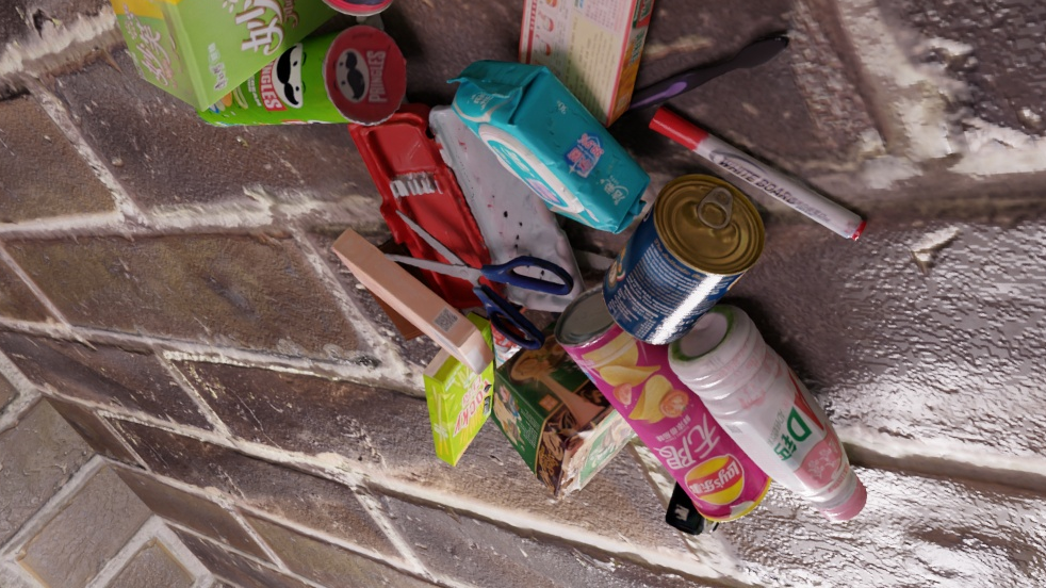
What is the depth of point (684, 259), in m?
0.631
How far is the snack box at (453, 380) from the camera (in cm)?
97.7
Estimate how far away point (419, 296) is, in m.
0.856
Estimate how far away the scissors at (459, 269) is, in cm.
78.8
